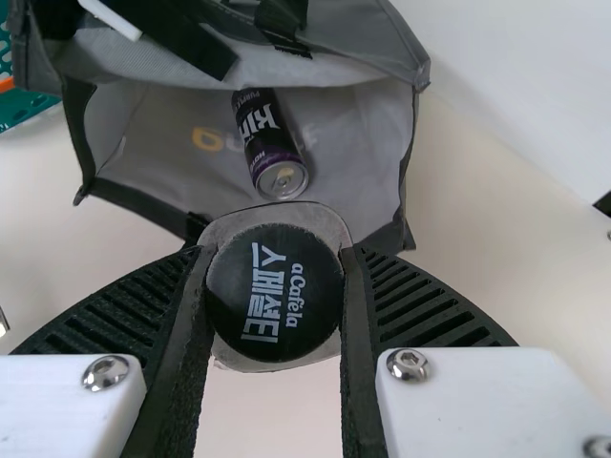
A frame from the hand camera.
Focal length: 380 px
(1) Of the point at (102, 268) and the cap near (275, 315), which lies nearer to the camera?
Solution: the cap near (275, 315)
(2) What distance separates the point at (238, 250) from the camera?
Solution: approx. 9.8 cm
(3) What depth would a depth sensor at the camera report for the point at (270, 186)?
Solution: approx. 37.7 cm
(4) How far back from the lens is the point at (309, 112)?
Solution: approx. 43.6 cm
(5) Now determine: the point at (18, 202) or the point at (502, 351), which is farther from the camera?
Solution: the point at (18, 202)
